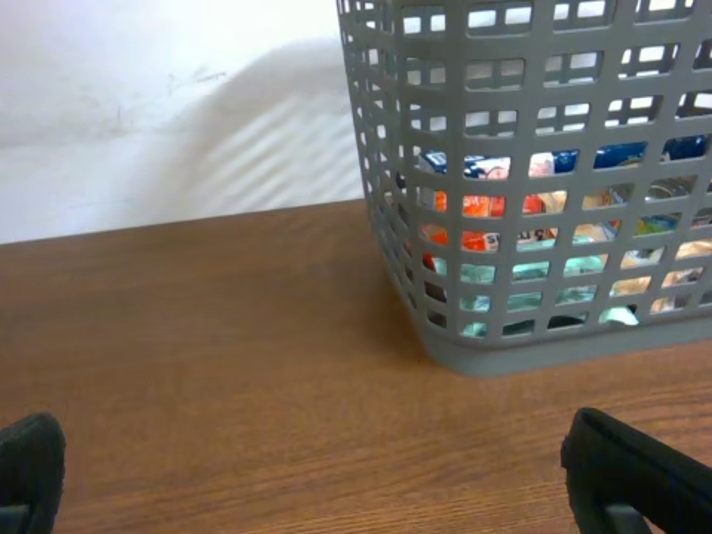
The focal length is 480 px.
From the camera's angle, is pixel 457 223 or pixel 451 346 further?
pixel 451 346

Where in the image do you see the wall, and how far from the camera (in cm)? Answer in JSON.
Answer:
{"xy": [79, 135], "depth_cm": 54.0}

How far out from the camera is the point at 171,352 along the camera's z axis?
393mm

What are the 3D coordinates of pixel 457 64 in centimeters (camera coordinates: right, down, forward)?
(4.7, -9.4, 22.6)

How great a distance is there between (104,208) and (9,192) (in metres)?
0.11

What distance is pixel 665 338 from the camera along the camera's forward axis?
37.1 centimetres

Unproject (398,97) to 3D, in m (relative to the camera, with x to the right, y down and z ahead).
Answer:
(0.022, -0.092, 0.261)

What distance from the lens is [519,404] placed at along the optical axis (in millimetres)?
332

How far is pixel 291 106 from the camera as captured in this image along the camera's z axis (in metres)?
0.57

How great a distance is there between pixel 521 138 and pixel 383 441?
0.20m

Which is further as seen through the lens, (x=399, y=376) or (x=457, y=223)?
(x=399, y=376)

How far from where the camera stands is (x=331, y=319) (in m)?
0.42

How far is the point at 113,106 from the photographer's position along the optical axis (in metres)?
0.53

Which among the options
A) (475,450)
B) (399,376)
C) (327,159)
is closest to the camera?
(475,450)

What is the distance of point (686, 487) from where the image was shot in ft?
0.22

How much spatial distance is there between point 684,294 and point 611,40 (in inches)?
8.07

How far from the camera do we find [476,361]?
1.150 ft

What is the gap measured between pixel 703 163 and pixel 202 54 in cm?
47.2
